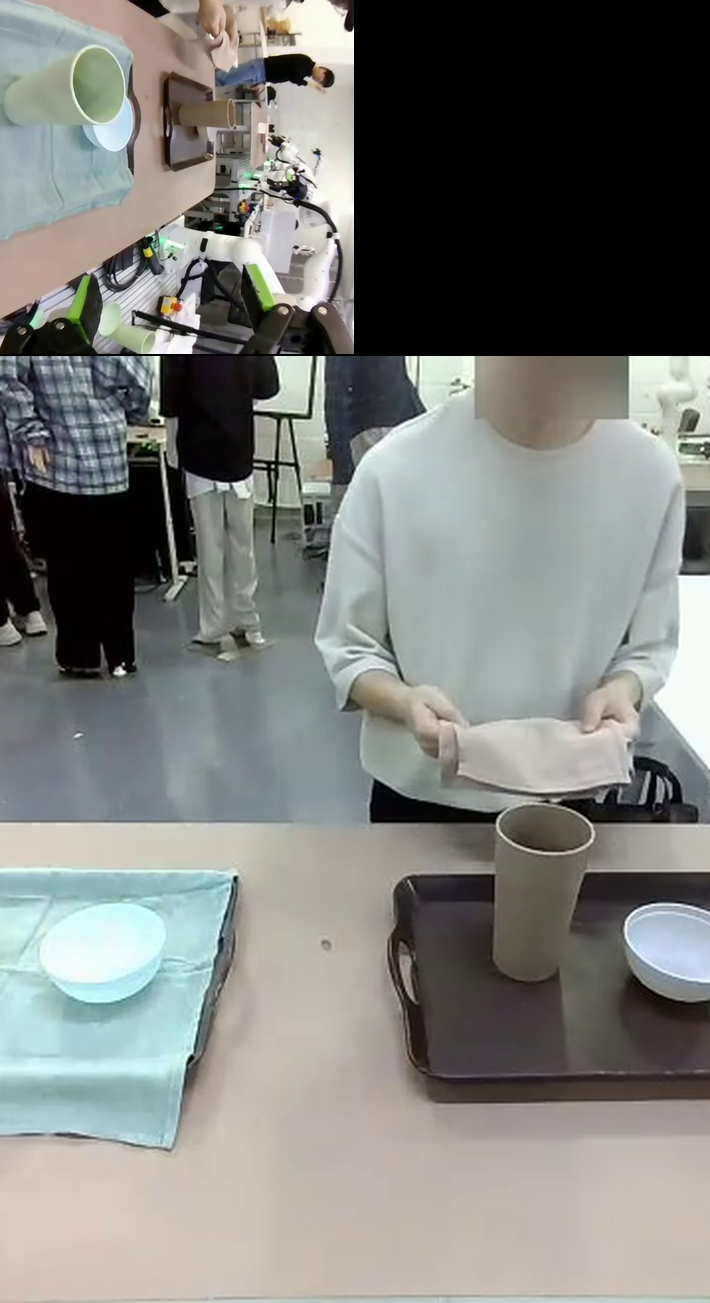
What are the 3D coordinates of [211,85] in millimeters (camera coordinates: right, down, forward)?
(149, -393, 1091)

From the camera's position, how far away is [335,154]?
4.11 meters

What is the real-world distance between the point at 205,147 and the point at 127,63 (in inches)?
22.48

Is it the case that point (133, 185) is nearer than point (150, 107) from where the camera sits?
Yes

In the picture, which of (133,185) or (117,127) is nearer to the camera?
(117,127)

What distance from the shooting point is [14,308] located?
1.076ft

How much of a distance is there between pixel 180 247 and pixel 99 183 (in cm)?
66.8

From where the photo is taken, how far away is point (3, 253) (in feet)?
1.05

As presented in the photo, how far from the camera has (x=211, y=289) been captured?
8.475 feet

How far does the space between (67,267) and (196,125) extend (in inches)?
21.50

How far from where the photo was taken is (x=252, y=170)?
9.632ft

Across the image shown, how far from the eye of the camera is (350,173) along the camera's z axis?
4.03m

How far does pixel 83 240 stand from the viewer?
18.83 inches

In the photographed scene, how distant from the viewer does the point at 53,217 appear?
39.6cm

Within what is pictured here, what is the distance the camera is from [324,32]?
376.7cm

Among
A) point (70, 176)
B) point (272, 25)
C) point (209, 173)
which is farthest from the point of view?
point (272, 25)

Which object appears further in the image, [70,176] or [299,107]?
[299,107]

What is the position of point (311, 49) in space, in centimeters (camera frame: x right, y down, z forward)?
(238.5, -224.6, 392.3)

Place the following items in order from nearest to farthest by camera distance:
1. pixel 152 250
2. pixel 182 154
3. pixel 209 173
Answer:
pixel 182 154 → pixel 152 250 → pixel 209 173

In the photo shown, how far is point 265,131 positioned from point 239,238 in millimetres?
1970

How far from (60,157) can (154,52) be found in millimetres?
411

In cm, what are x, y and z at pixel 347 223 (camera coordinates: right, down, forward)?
(311.3, 80.3, 413.2)

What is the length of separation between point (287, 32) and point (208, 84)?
13.177 feet
